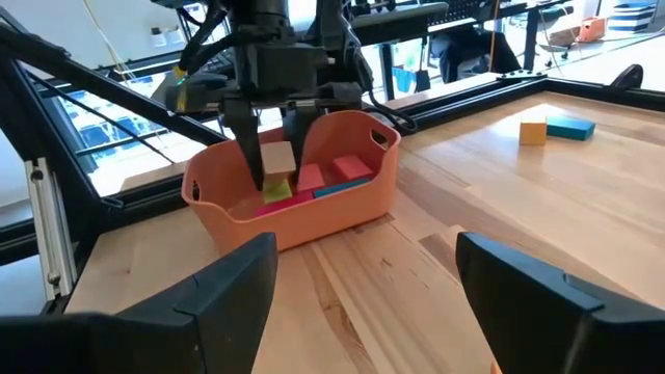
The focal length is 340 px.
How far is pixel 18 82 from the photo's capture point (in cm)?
32.7

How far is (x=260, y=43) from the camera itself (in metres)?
0.29

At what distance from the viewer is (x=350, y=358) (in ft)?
0.71

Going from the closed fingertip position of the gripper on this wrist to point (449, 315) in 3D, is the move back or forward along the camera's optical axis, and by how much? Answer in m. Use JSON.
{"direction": "forward", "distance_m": 0.124}

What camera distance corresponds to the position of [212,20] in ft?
0.94

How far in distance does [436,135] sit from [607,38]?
4.75 meters

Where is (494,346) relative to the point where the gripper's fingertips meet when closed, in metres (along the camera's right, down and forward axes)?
(0.029, 0.022, -0.023)

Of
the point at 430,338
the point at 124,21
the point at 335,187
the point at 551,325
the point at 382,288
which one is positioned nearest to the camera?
the point at 551,325

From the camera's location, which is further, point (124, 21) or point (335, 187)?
point (124, 21)

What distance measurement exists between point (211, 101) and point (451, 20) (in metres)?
2.19

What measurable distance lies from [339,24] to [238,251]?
396 mm

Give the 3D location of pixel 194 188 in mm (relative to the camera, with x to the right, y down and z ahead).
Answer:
(-146, 1, 340)

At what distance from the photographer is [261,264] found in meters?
0.09

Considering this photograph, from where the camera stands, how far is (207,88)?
293 mm

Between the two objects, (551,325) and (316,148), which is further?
(316,148)

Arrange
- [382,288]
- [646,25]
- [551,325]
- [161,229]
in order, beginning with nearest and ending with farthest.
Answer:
[551,325] < [382,288] < [161,229] < [646,25]

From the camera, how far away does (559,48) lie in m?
3.69

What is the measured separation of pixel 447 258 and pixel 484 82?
0.48 metres

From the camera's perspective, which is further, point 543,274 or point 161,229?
point 161,229

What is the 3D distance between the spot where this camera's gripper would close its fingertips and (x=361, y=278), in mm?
178

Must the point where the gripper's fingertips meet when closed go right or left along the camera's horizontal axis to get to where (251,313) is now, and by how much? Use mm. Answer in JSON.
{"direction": "left", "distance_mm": 32}

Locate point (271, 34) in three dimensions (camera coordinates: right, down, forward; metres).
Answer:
(-0.059, -0.133, 0.294)

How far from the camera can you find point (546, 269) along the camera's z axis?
0.08 meters

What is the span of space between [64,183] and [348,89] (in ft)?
1.09

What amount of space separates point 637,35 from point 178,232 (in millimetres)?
5135

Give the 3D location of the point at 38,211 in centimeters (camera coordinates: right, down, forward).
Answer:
(-30.9, 2.4, 34.5)

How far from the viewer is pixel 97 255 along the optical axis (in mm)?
377
